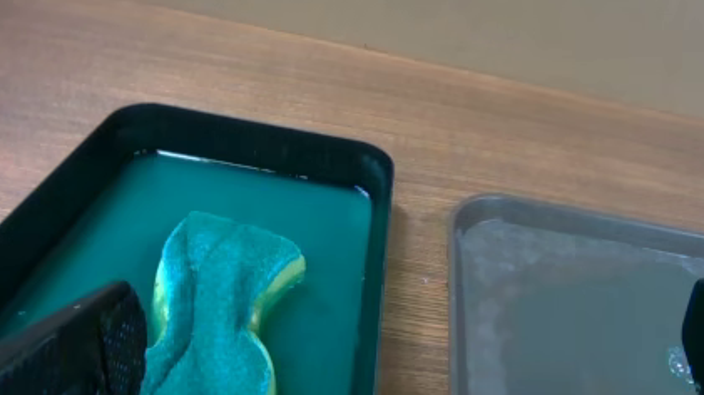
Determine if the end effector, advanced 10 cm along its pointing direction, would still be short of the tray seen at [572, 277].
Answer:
Yep.
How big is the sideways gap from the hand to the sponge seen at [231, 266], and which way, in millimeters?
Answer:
Left: 92 mm.
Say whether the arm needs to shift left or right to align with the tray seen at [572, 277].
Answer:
Right.
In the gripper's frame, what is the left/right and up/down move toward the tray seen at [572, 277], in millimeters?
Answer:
Right: 105 mm; down: 183 mm.
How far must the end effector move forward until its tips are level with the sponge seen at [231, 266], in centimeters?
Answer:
14.0 cm.
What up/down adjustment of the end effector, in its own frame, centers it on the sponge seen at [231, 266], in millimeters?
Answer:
Down: 114 mm.
